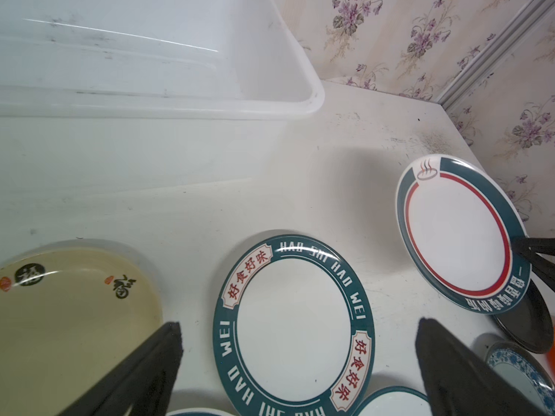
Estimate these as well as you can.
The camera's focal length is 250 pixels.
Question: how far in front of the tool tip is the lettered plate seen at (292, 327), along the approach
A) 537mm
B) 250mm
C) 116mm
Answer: C)

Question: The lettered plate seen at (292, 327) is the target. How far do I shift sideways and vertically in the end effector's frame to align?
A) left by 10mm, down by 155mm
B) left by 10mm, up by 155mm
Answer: A)

